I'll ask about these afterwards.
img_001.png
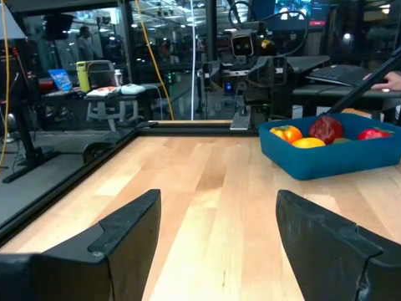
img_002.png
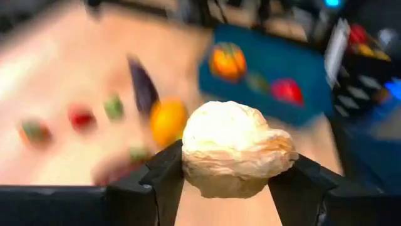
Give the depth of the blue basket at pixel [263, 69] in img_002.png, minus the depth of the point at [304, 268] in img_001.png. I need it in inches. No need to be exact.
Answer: 17 inches
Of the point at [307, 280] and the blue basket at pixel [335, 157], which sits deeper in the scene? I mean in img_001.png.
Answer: the blue basket at pixel [335, 157]
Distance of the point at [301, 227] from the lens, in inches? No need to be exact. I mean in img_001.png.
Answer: around 3 inches
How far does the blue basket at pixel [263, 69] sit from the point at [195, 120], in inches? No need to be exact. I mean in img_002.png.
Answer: around 19 inches
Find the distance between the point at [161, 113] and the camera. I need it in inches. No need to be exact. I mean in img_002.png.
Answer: around 13 inches
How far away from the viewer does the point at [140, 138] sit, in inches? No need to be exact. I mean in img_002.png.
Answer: around 14 inches
